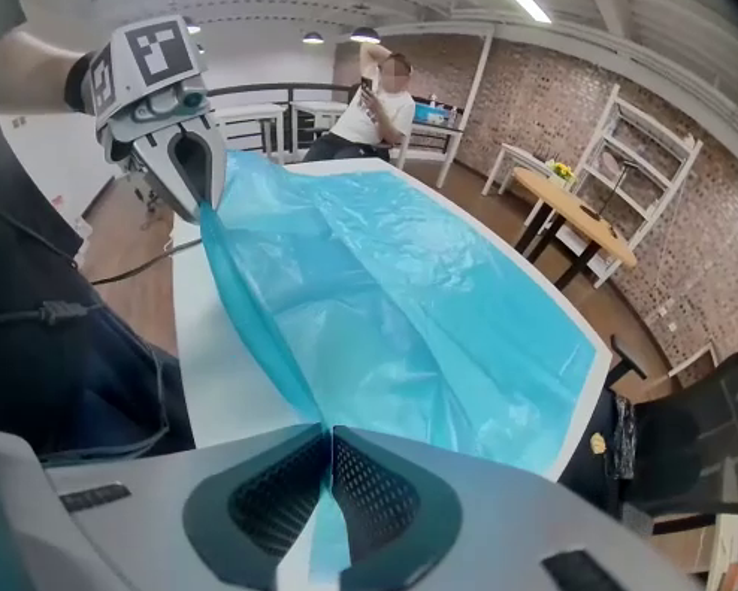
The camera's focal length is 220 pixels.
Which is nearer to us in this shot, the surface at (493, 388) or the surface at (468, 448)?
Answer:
surface at (468, 448)
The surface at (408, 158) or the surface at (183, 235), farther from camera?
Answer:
surface at (408, 158)
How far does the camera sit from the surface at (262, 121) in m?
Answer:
1.672
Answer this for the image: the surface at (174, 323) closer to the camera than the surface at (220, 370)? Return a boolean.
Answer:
false
